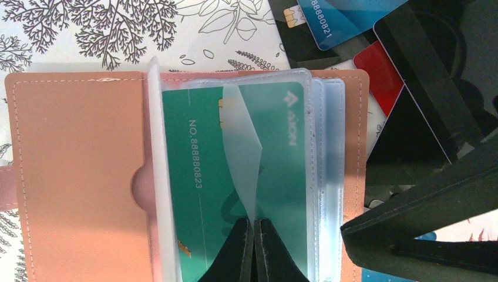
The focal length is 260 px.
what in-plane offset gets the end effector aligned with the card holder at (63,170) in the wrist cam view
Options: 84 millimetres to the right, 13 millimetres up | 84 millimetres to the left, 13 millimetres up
84 millimetres to the left, 13 millimetres up
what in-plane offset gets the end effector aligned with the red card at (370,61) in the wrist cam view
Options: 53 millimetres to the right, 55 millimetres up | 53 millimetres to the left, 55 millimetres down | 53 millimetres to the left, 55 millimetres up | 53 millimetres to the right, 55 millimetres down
53 millimetres to the right, 55 millimetres up
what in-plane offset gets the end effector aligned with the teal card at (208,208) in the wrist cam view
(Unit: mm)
18 millimetres to the left, 6 millimetres up
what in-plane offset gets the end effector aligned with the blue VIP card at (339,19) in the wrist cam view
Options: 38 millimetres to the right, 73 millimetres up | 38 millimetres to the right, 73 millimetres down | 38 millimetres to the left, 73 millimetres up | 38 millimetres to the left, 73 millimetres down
38 millimetres to the right, 73 millimetres up
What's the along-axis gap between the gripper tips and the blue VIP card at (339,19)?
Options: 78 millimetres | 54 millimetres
54 millimetres
